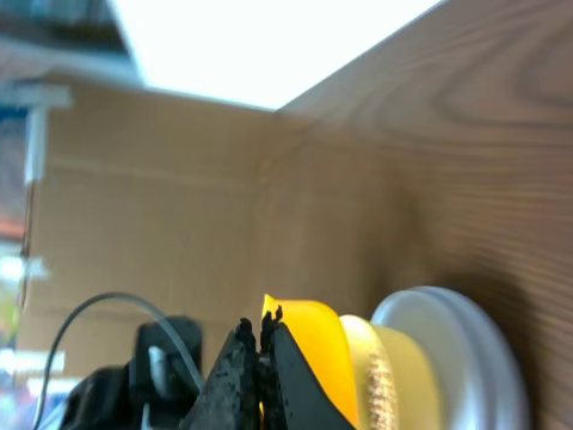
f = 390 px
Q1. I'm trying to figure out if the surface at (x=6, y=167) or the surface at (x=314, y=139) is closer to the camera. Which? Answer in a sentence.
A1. It looks like the surface at (x=314, y=139) is nearer.

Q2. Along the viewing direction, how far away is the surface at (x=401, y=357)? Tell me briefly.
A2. 281 millimeters or so.

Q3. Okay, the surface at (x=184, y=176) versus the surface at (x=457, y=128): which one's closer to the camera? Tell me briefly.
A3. The surface at (x=457, y=128), it seems.

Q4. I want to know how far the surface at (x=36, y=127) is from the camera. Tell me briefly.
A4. Roughly 926 millimeters.

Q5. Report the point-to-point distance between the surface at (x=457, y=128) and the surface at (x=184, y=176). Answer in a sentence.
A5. They're about 806 millimeters apart.

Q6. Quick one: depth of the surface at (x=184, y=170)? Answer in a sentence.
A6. It's about 1039 millimeters away.

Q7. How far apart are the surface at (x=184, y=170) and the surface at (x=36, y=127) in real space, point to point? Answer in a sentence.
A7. I get 390 millimeters.

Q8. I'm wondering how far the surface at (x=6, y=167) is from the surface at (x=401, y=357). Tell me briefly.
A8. Roughly 1049 millimeters in a straight line.

